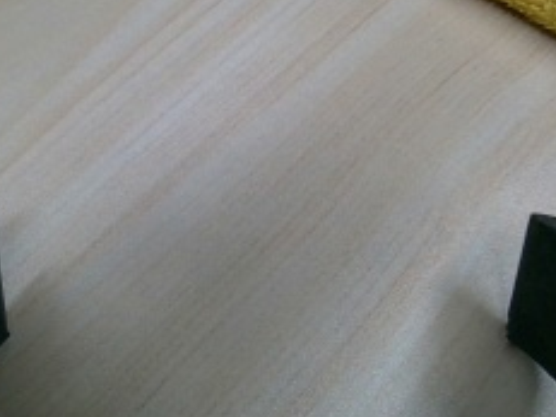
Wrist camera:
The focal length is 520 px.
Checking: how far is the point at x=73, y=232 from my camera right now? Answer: 0.102 meters.
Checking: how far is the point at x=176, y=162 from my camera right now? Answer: 0.112 meters.
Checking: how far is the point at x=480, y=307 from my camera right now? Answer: 0.107 meters.
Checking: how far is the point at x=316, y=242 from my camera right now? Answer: 0.108 meters.
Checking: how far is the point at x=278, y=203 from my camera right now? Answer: 0.111 meters.
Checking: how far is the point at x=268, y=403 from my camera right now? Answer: 0.094 meters.
